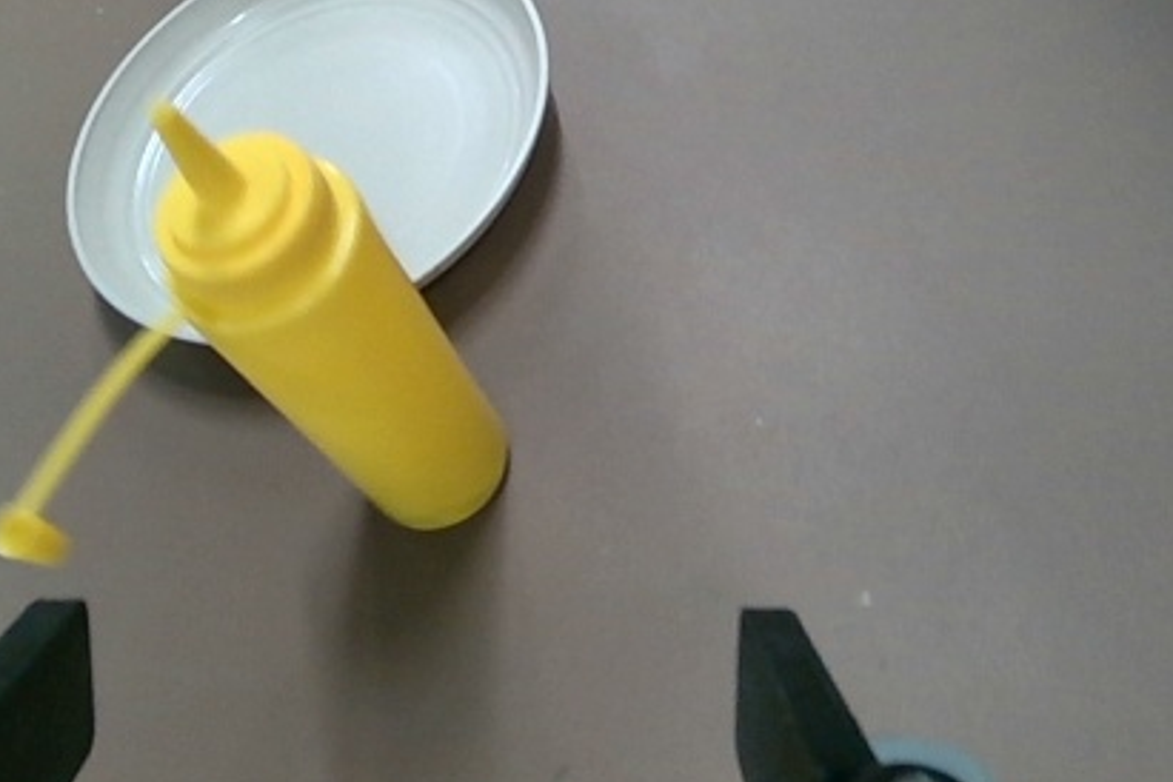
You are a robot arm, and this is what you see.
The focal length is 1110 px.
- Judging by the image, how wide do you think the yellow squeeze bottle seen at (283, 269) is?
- Around 4.5cm, I'd say.
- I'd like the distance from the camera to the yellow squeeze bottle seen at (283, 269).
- It's about 22.5cm away.
